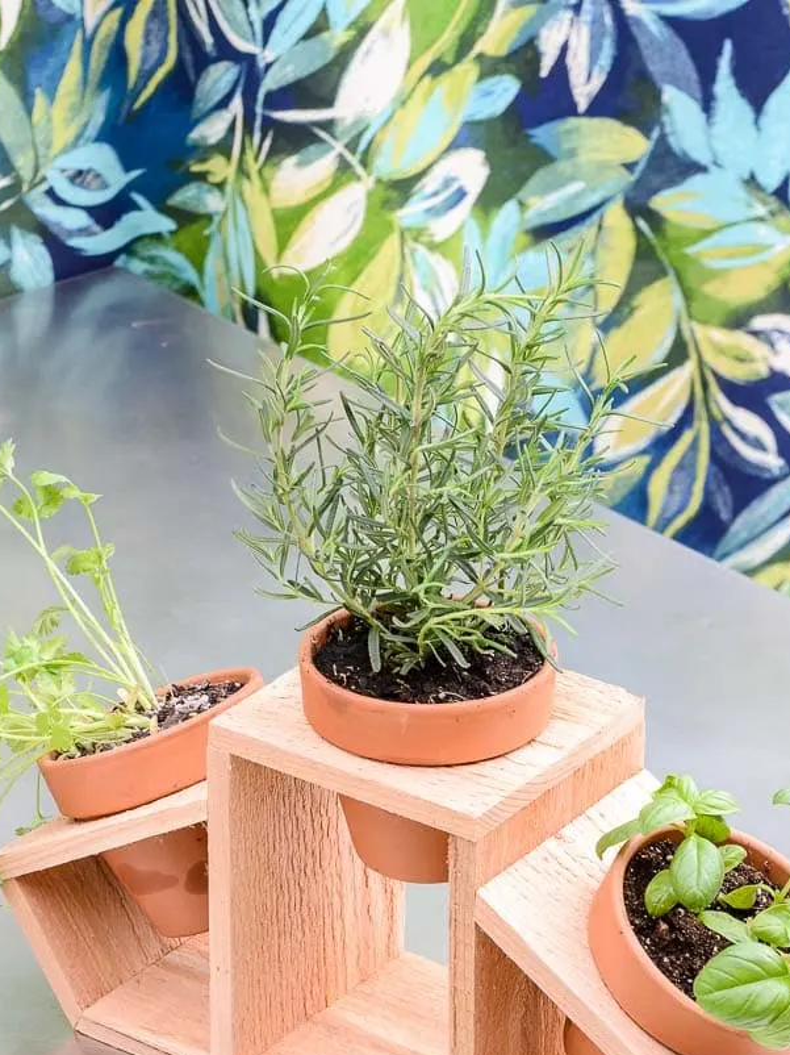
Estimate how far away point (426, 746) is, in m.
1.699
